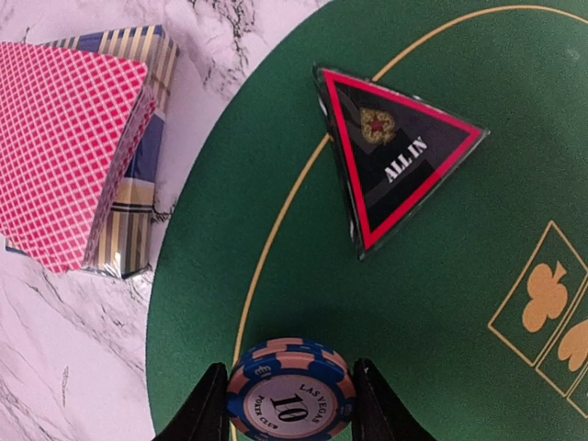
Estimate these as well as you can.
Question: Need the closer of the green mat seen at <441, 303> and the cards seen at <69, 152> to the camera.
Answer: the cards

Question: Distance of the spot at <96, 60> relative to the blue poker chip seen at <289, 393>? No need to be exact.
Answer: 11cm

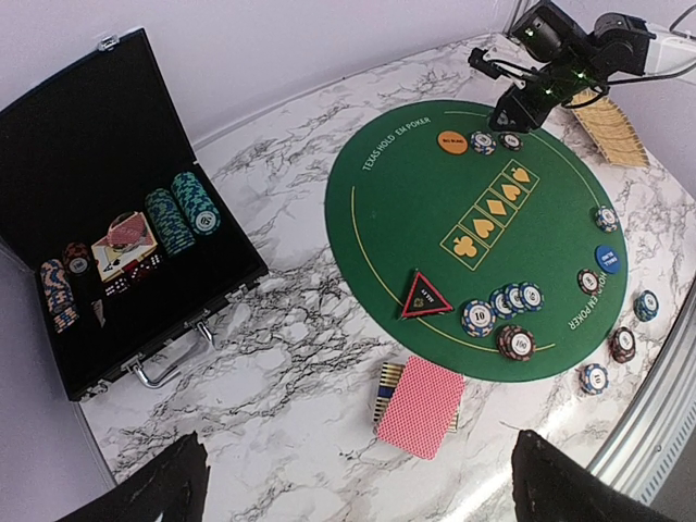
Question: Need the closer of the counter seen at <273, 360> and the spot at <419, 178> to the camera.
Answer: the counter seen at <273, 360>

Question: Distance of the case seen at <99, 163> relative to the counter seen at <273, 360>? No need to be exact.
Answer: 33cm

